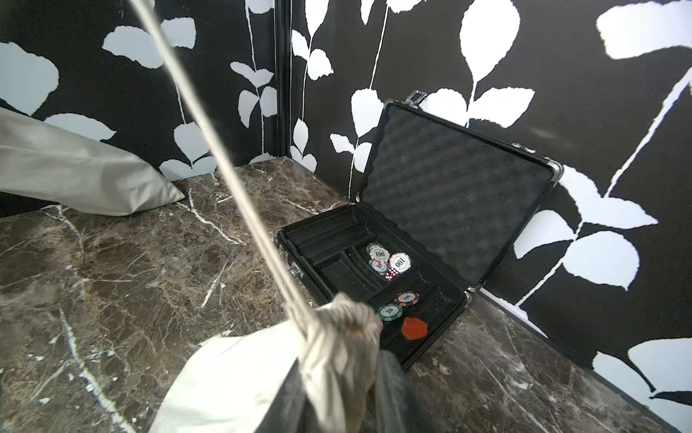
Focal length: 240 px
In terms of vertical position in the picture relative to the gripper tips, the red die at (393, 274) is further up.
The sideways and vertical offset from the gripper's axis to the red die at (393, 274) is 3 inches to the right and 7 inches down.
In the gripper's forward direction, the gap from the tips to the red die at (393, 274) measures 11 inches.
